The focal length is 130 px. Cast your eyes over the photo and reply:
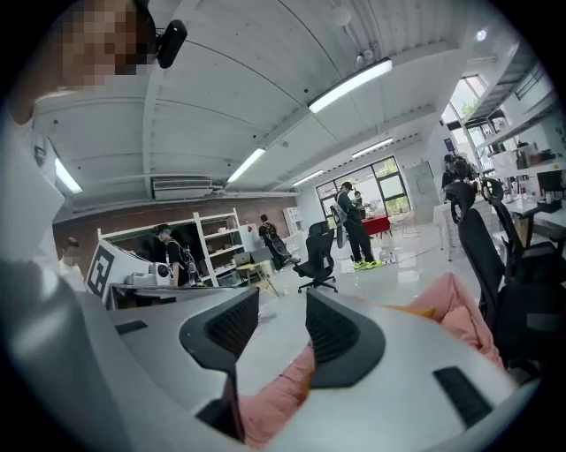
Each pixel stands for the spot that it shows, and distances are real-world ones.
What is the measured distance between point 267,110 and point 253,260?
7.971 ft

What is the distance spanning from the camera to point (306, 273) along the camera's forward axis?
186.7 centimetres

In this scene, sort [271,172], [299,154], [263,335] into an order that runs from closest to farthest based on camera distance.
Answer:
[263,335]
[299,154]
[271,172]

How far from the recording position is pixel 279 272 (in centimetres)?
354.5

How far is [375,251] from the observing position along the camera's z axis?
2.848 meters

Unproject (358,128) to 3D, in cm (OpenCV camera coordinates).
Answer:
(178.9, -221.9, 250.6)

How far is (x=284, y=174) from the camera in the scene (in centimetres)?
439.6

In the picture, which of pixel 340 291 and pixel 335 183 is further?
pixel 335 183

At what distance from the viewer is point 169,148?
165.6cm

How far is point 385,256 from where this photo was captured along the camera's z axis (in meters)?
2.356

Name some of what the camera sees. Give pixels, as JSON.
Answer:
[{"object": "pink seat", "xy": [451, 309]}]

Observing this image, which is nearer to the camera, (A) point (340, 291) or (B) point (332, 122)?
(A) point (340, 291)

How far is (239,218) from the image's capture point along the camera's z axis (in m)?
4.113

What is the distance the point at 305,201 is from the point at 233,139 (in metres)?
3.999

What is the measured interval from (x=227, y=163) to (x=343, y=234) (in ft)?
9.599

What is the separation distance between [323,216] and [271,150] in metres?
3.400

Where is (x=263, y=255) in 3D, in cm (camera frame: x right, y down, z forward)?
(-33.0, 58.6, 224.6)

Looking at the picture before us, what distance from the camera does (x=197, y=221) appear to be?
2569 mm
